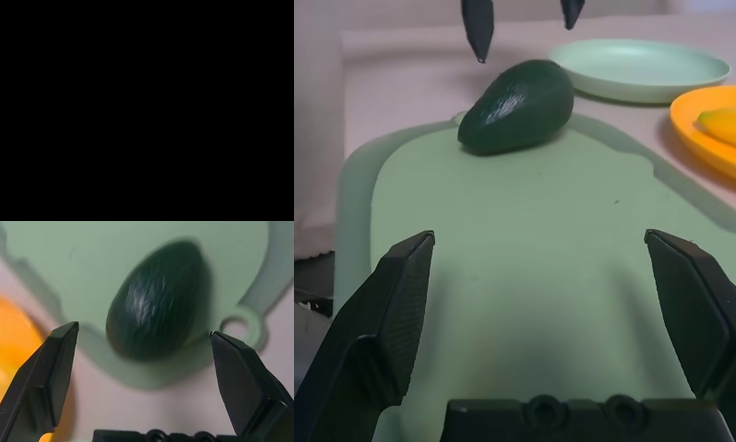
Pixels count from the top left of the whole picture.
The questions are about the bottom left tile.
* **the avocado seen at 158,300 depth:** 14.7 centimeters
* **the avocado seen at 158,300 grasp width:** 6.0 centimeters
